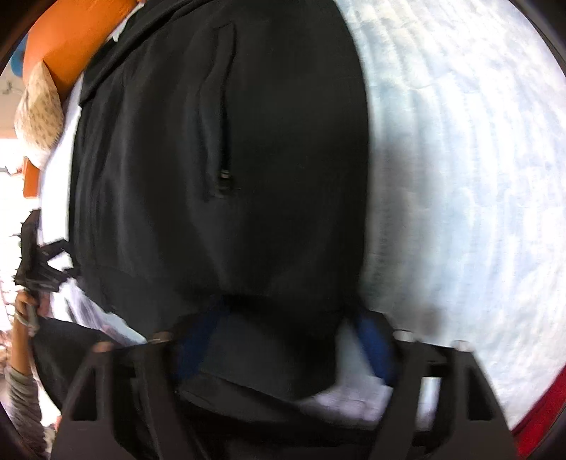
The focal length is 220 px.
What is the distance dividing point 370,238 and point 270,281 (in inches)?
2.16

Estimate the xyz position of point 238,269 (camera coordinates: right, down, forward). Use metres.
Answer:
(-0.022, 0.017, 0.112)

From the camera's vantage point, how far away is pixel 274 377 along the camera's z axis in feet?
0.357

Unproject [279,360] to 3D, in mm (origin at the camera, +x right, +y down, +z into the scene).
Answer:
(0, 69, 109)

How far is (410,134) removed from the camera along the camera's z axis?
88mm

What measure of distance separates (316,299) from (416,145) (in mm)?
96

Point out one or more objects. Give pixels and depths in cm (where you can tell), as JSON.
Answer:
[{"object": "bedspread", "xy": [460, 177], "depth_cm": 8.1}, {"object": "zipped pocket", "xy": [225, 134]}, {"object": "beige patterned pillow", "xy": [39, 106]}]

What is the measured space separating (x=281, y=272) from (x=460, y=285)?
10.5cm

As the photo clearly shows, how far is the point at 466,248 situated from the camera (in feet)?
0.281

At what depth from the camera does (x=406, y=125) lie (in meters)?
0.088

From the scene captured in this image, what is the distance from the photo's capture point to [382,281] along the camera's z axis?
104 mm

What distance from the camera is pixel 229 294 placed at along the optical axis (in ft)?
0.380

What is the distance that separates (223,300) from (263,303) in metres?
0.024

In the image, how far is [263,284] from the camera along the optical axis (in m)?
0.111

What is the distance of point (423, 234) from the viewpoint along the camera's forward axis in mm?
94
